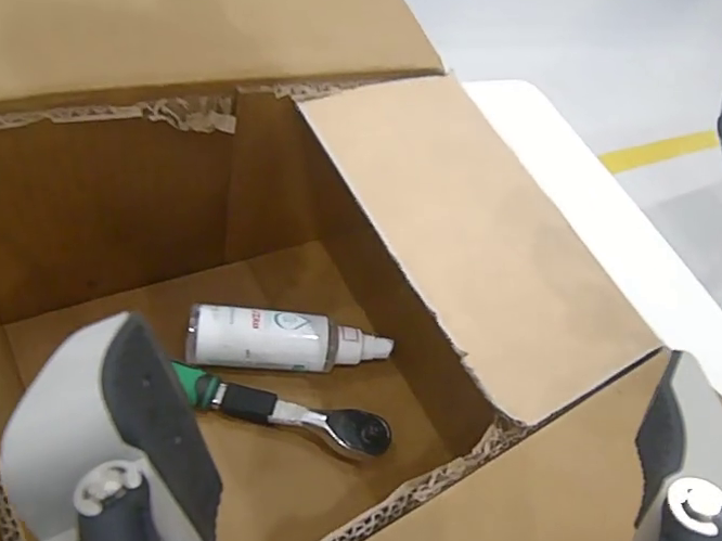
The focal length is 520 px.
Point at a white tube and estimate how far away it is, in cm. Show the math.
Location: (221, 336)
Opposite edges: (186, 333), (391, 348)
Size in the image = √((391 − 186)² + (348 − 333)²) = 206 px
Real size ≈ 14.0 cm
Distance from the camera = focal length × real size / size in the image = 520 × 14.0 / 206 = 35.3 cm
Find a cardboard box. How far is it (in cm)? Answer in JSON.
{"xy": [154, 117], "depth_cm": 26.0}
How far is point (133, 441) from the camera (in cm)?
8.2
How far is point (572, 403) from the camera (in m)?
0.250
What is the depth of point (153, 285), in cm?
36.9
